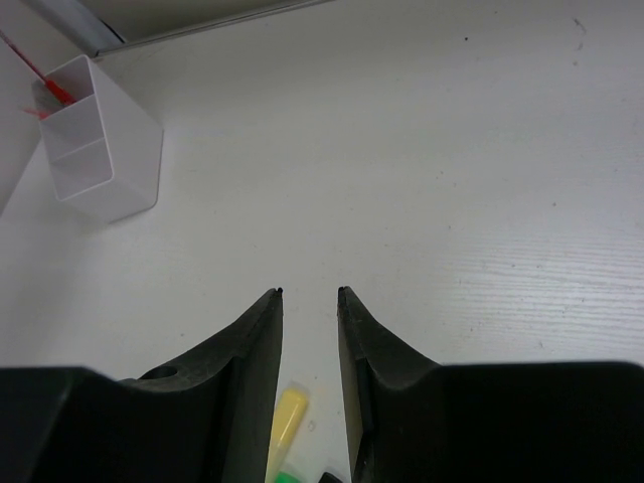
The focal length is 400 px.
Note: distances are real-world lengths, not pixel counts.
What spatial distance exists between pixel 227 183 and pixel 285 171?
0.079 meters

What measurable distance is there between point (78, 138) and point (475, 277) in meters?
0.505

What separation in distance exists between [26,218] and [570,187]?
0.747m

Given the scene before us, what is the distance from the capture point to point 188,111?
580mm

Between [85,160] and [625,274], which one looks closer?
[625,274]

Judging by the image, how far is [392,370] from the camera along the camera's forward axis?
7.3 centimetres

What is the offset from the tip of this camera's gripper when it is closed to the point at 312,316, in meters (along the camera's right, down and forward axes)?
(-0.006, 0.049, 0.230)

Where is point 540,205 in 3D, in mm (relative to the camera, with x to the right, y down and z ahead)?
(187, -33, 340)

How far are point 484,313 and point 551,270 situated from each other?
0.063 m

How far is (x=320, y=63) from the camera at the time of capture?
0.515 metres

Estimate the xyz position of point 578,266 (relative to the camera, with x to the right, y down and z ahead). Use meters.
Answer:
(0.201, 0.017, 0.311)

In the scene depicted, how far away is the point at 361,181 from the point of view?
0.418m

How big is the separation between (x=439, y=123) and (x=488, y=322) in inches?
8.28

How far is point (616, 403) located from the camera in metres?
0.032

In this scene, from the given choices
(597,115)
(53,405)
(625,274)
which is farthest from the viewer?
(597,115)

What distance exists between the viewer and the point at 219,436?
0.062 metres

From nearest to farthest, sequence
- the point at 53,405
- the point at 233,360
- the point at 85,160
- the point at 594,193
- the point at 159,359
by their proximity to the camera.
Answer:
the point at 53,405, the point at 233,360, the point at 594,193, the point at 159,359, the point at 85,160

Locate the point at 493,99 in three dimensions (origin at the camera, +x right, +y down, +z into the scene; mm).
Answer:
(171, -147, 398)

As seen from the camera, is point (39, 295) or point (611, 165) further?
point (39, 295)

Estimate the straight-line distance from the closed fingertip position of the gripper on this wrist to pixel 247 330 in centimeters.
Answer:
5.1

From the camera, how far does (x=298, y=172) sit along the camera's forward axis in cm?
45.5

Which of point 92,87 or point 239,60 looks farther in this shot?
point 239,60

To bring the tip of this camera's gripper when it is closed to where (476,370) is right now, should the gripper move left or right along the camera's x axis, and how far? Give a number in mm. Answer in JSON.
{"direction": "right", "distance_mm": 18}

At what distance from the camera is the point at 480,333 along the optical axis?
0.319 m

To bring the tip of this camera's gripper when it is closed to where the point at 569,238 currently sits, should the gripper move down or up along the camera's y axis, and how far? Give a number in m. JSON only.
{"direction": "up", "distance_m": 0.024}

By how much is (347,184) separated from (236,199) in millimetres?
139

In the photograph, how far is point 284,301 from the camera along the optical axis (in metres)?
0.397
